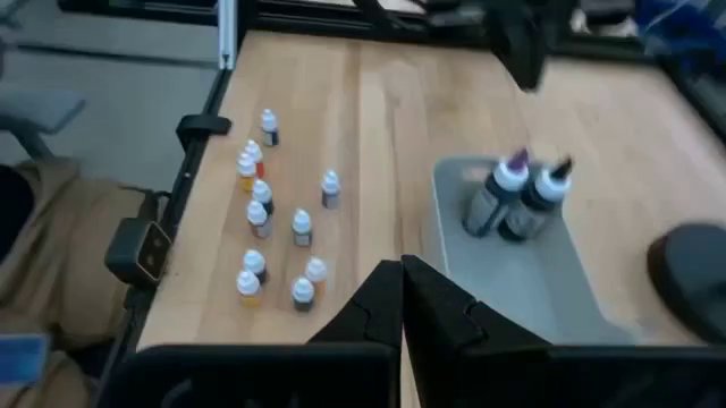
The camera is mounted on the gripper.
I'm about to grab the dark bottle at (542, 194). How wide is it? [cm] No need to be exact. 4
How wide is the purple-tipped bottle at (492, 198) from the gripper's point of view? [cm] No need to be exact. 3
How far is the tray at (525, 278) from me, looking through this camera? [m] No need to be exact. 0.38
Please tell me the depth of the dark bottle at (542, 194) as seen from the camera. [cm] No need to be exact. 33
